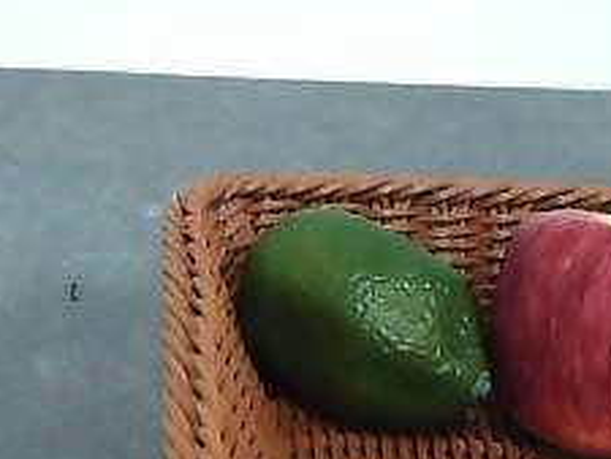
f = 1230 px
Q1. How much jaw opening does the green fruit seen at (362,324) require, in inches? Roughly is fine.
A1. 2 inches.

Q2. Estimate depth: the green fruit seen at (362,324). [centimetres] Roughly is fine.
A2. 35 centimetres.

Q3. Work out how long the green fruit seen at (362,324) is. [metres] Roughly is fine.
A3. 0.08 metres.

